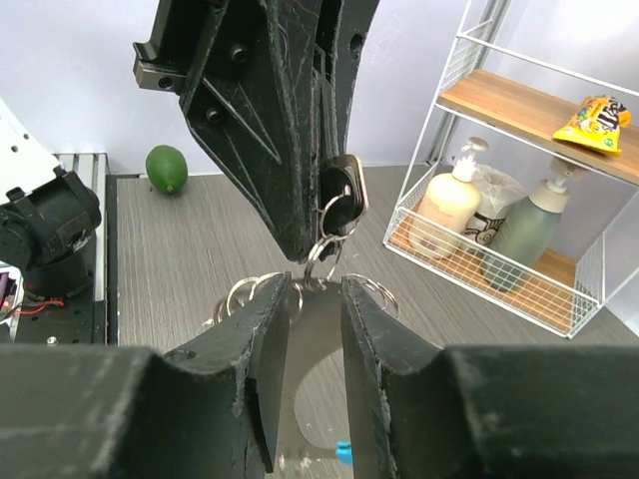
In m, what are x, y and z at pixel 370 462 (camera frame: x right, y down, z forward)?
(0.010, 0.045, 0.078)

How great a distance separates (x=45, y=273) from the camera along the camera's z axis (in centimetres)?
40.5

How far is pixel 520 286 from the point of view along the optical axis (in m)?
0.562

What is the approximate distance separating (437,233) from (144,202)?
453mm

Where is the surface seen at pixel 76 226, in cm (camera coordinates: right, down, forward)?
(-24.3, -1.3, 38.5)

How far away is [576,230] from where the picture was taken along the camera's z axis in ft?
2.174

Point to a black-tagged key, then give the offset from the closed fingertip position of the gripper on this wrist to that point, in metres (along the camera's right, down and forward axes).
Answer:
[348,198], offset (0.013, -0.032, -0.011)

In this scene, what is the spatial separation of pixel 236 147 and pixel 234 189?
0.525 meters

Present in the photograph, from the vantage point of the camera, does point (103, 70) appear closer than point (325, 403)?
No

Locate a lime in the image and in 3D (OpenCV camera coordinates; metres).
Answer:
(167, 167), at (-0.239, -0.112, 0.605)

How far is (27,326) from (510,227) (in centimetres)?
60.5

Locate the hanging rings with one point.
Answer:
(324,244)

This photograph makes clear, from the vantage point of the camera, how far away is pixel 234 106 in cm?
15.2

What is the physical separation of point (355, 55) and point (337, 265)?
1.450 feet

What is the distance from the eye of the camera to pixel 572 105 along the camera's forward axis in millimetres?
533

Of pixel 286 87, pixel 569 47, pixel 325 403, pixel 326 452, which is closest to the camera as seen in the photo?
pixel 286 87

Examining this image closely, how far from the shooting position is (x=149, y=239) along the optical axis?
0.551 m

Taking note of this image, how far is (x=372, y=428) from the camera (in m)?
0.064

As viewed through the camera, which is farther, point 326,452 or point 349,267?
point 349,267

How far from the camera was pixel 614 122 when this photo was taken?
1.466 feet
